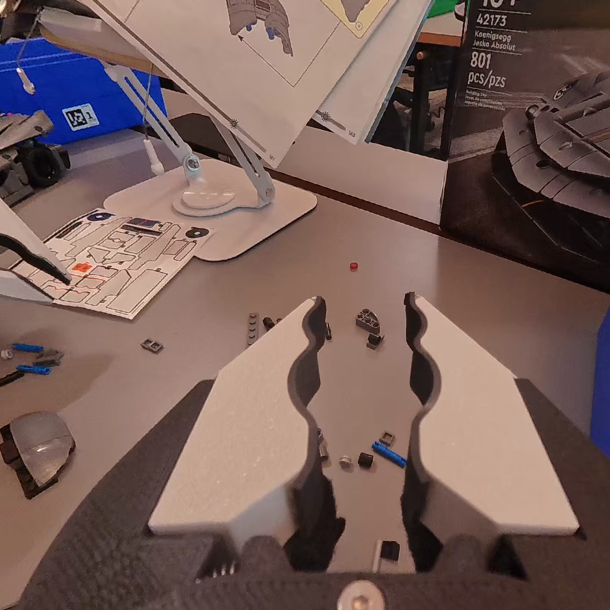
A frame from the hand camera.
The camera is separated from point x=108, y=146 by 68.4 cm.
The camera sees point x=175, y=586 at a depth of 5.5 cm.
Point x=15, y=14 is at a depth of 47.0 cm.
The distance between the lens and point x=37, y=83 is 64.1 cm.
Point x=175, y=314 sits 36.4 cm from the camera.
